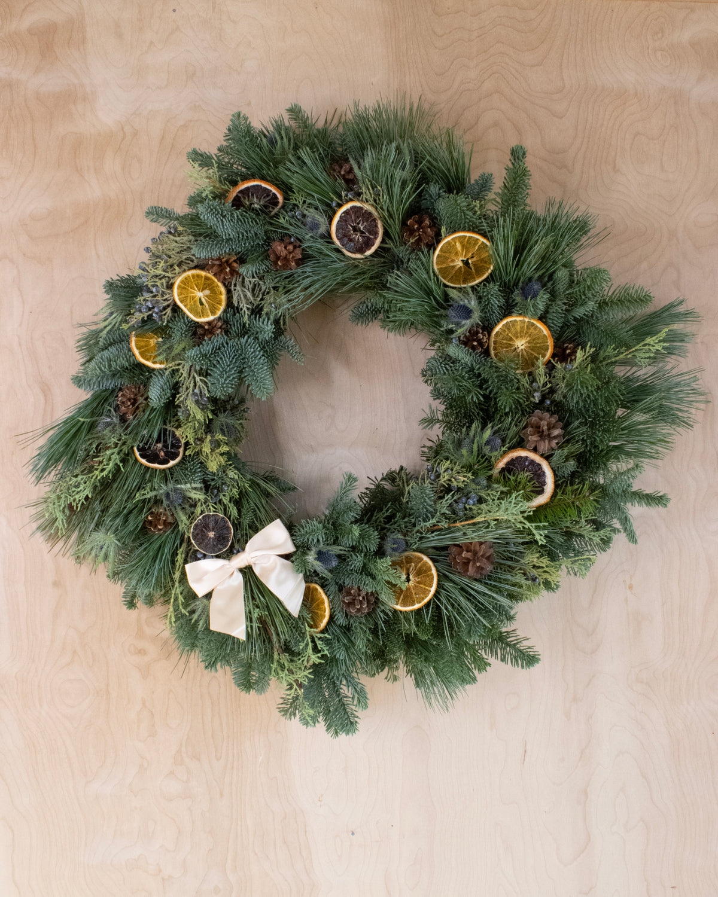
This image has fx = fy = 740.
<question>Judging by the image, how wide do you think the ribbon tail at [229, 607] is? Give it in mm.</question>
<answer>34 mm</answer>
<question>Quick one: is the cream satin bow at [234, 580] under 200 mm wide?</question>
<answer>yes</answer>
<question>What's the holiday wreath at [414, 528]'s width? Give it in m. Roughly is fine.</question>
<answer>0.63 m</answer>
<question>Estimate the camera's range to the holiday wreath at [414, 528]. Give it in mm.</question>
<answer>747 mm</answer>
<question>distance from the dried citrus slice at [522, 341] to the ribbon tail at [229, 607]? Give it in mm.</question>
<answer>392 mm</answer>
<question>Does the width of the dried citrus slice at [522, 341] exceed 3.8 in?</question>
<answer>no</answer>
